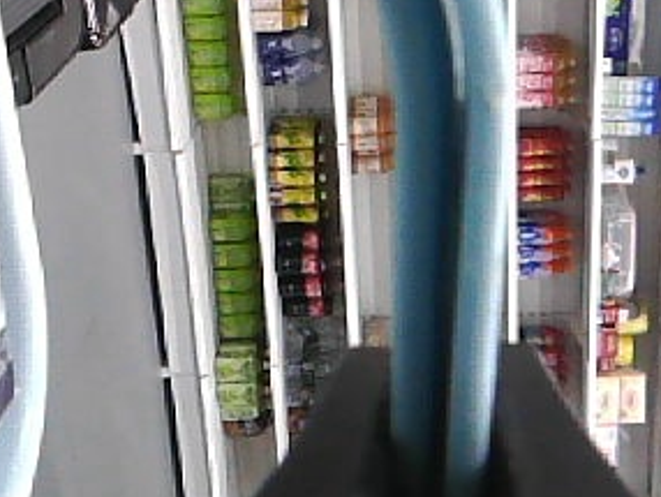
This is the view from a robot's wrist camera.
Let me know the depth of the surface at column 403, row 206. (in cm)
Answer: 10 centimetres
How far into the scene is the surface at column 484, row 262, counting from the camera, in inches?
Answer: 4 inches
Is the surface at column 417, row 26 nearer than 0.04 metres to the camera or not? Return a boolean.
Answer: false
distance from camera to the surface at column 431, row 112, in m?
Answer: 0.09 metres
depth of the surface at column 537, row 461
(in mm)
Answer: 91 millimetres
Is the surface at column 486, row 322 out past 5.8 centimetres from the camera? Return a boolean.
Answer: true
